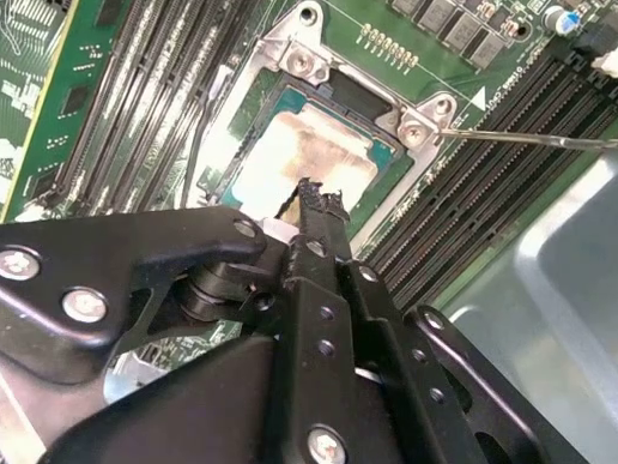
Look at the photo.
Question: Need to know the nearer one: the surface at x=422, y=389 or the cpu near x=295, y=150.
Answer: the surface at x=422, y=389

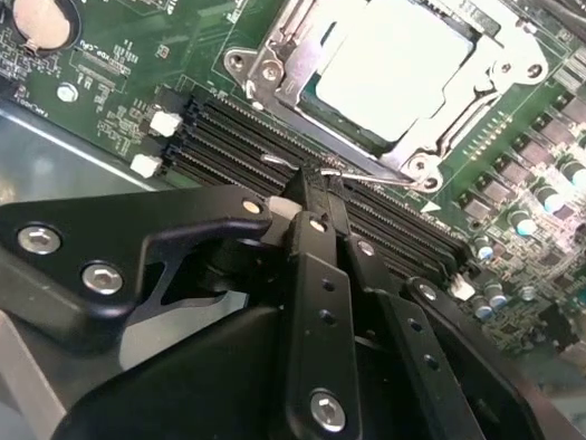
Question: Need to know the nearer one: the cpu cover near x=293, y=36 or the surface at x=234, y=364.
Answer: the surface at x=234, y=364

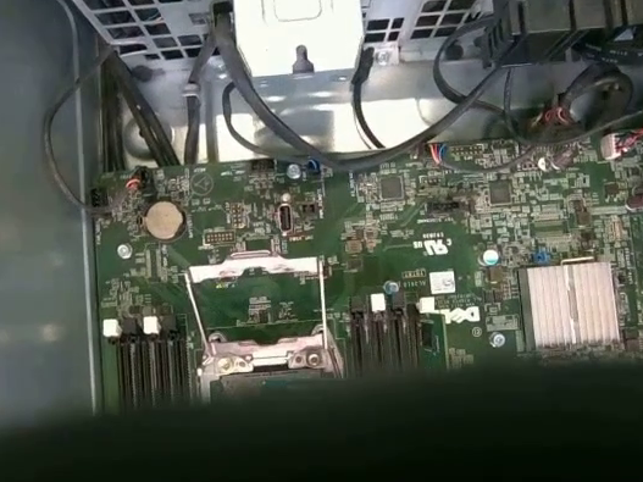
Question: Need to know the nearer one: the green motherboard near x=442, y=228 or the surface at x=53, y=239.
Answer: the surface at x=53, y=239

